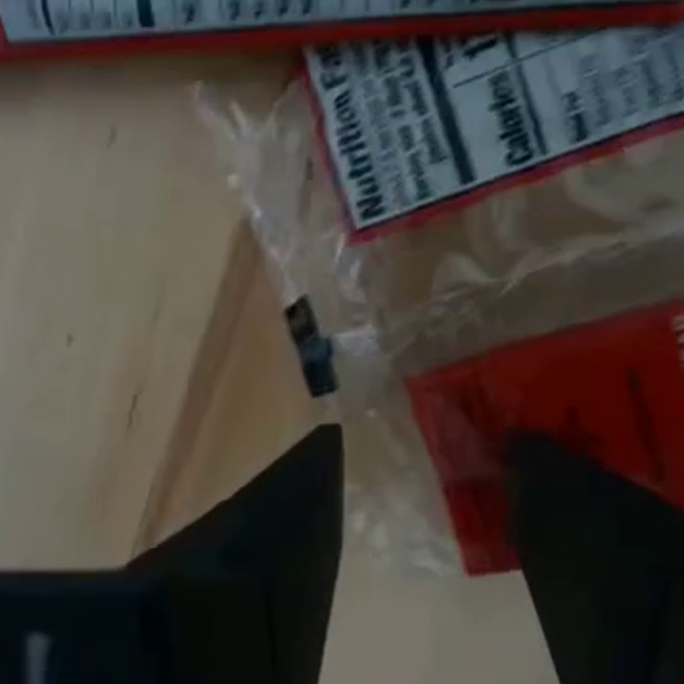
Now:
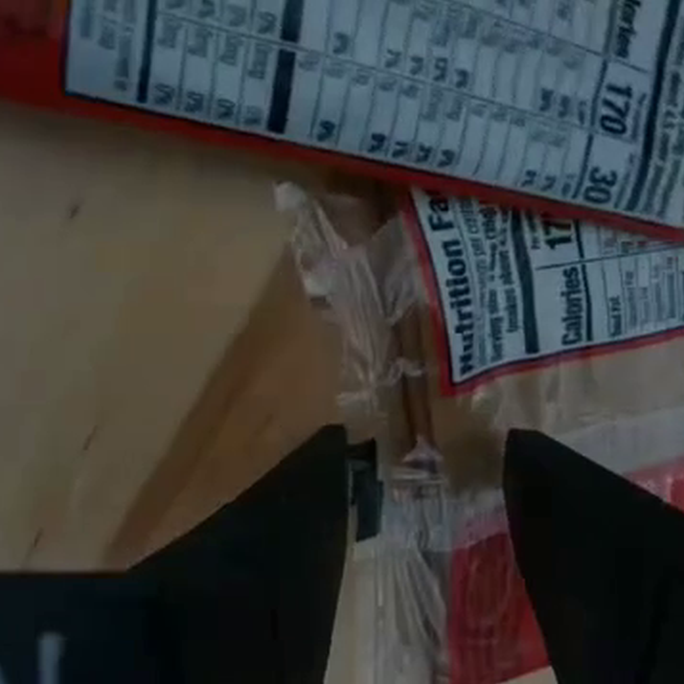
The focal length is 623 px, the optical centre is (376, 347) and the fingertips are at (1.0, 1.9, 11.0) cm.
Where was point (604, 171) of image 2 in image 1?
out of view
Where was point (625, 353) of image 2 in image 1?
[605, 158]
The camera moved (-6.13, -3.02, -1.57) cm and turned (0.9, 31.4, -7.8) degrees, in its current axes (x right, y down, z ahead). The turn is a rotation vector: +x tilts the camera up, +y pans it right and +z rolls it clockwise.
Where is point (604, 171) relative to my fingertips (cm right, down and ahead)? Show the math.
In image 1: out of view, so can't triangulate
Estimated depth: about 10.8 cm
Right of the camera = (x - centre x) * depth / focal length = (604 - 376) * 10.8 / 623 = 4.0 cm
Down from the camera = (y - centre y) * depth / focal length = (171 - 347) * 10.8 / 623 = -3.1 cm
From the fingertips = (right, down, depth) - fingertips = (4.0, -3.1, 10.8) - (1.0, 1.9, 11.0) = (3.0, -5.0, -0.2) cm
Is that point where the fingertips would close? no
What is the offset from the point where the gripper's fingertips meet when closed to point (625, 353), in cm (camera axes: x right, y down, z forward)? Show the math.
In image 1: (605, 158)
Lens distortion: small
With the camera's turn undone = (605, 158) rotated by (-0.9, -31.4, 7.8) degrees = (275, 186)
Parallax in x = 275 - 625 = -350 px
Pixels from centre = 275 - 376 = -101 px
Depth = (focal length * move right - pixels from centre * move ahead) / parallax = (623 * (-6.13) - (-101) * (-1.57)) / (-350) = (-3818.99 - 158.57) / (-350) = -3977.56 / (-350) = 11.4 cm
Right of the camera = (x - centre x) * depth / focal length = (625 - 376) * 11.4 / 623 = 4.6 cm
Down from the camera = (y - centre y) * depth / focal length = (353 - 347) * 11.4 / 623 = 0.1 cm
From the fingertips = (right, down, depth) - fingertips = (4.6, 0.1, 11.4) - (1.0, 1.9, 11.0) = (3.6, -1.8, 0.4) cm
Is that point where the fingertips would close? maybe
